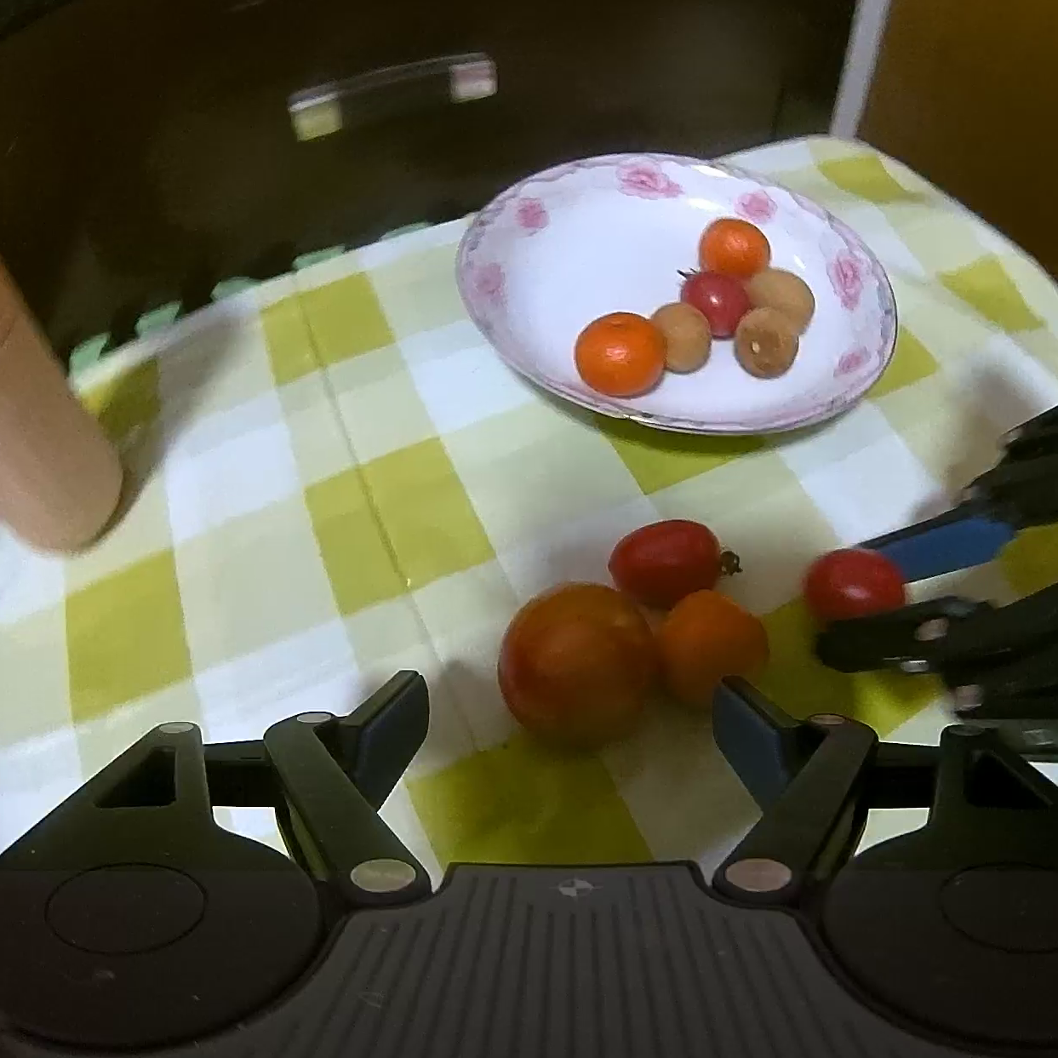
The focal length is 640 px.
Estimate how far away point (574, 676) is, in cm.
15.4
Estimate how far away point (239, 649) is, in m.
0.186
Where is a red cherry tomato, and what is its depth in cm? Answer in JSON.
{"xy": [848, 581], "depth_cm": 17.8}
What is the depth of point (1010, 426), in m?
0.244
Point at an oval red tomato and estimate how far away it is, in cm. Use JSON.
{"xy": [672, 558], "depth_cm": 18.7}
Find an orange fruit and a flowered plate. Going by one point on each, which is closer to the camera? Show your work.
Orange fruit: at (620, 351), depth: about 21.5 cm
Flowered plate: at (583, 239), depth: about 27.6 cm
Comparison: 21.5 < 27.6
Closer: orange fruit
